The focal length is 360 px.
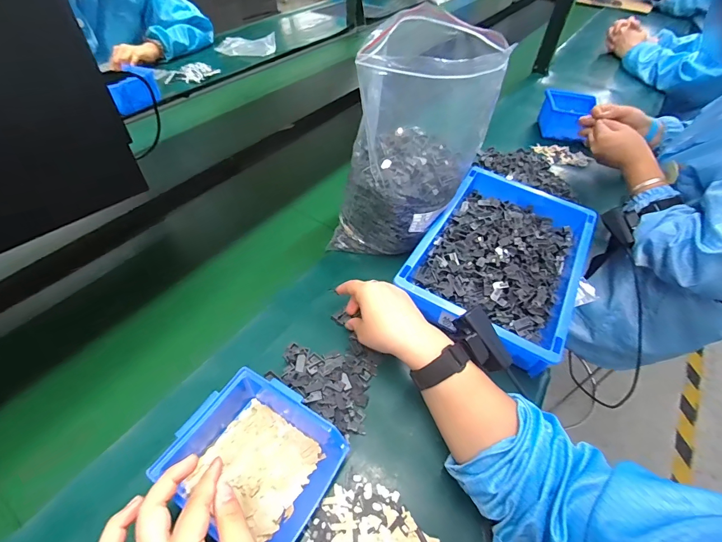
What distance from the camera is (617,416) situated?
113.8cm

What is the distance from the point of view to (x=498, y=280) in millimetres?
512

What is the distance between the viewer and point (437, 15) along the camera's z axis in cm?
42.8

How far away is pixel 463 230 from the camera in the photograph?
0.567 meters

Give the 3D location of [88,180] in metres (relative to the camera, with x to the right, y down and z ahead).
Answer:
(-0.417, -0.138, 0.557)

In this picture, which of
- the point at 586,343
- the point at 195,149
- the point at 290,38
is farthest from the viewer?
the point at 290,38

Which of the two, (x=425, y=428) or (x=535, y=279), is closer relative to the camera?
(x=425, y=428)

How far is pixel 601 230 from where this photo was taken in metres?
0.643

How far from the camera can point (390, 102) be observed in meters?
0.536

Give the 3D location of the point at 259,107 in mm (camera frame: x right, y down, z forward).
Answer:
(-274, -443, 985)

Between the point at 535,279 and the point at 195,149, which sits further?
the point at 195,149

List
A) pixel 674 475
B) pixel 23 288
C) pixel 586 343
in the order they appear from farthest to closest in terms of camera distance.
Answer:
pixel 674 475, pixel 586 343, pixel 23 288

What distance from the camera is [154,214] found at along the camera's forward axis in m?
0.751

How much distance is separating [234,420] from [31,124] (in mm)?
479

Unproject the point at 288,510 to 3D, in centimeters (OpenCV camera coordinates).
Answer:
(-6.8, 22.4, 34.0)

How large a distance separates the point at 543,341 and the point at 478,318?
0.138 metres

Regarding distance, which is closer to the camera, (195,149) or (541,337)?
(541,337)

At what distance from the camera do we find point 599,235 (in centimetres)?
64.3

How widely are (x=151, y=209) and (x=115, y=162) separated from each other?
0.187m

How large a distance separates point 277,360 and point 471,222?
14.30 inches

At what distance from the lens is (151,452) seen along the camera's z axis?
1.262 feet

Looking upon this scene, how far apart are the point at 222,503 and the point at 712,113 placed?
91.3 cm

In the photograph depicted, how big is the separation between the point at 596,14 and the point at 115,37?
6.489 feet
